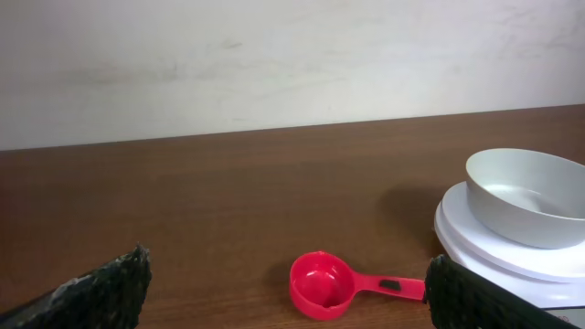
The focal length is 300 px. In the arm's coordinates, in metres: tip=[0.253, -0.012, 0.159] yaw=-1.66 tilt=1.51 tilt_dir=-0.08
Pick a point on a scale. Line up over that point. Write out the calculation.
Scale: pixel (539, 273)
Going straight down, the gripper lands: below the image
Error right in the image ≈ 0.201 m
Error up in the image ≈ 0.106 m
Image right, in the arm's axes = (cos(yaw), sin(yaw)) = (cos(-1.66), sin(-1.66)) = (-0.089, -0.996)
Image up, in the arm's axes = (-sin(yaw), cos(yaw)) = (0.996, -0.089)
Move = error right × image right + error up × image up = 0.201 × (-0.089, -0.996) + 0.106 × (0.996, -0.089) = (0.088, -0.210) m
New position = tip + move = (0.253, -0.012) + (0.088, -0.210) = (0.341, -0.222) m
Distance to move = √(0.088² + (-0.210)²) = 0.228 m
Lined up before moving (within 0.02 m)? 0.228 ≥ 0.02, so no
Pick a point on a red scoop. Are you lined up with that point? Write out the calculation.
Red scoop: pixel (325, 282)
Going straight down, the gripper lands: below the image
Error right in the image ≈ 0.022 m
Error up in the image ≈ 0.123 m
Image right, in the arm's axes = (cos(yaw), sin(yaw)) = (cos(-1.66), sin(-1.66)) = (-0.089, -0.996)
Image up, in the arm's axes = (-sin(yaw), cos(yaw)) = (0.996, -0.089)
Move = error right × image right + error up × image up = 0.022 × (-0.089, -0.996) + 0.123 × (0.996, -0.089) = (0.121, -0.033) m
New position = tip + move = (0.253, -0.012) + (0.121, -0.033) = (0.374, -0.045) m
Distance to move = √(0.121² + (-0.033)²) = 0.125 m
Lined up (within 0.02 m)? 0.125 ≥ 0.02, so no
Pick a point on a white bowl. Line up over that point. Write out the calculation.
White bowl: pixel (525, 183)
Going straight down, the gripper lands: below the image
Error right in the image ≈ 0.251 m
Error up in the image ≈ 0.210 m
Image right, in the arm's axes = (cos(yaw), sin(yaw)) = (cos(-1.66), sin(-1.66)) = (-0.089, -0.996)
Image up, in the arm's axes = (-sin(yaw), cos(yaw)) = (0.996, -0.089)
Move = error right × image right + error up × image up = 0.251 × (-0.089, -0.996) + 0.210 × (0.996, -0.089) = (0.187, -0.269) m
New position = tip + move = (0.253, -0.012) + (0.187, -0.269) = (0.440, -0.281) m
Distance to move = √(0.187² + (-0.269)²) = 0.328 m
Lined up before moving (within 0.02 m)? 0.328 ≥ 0.02, so no
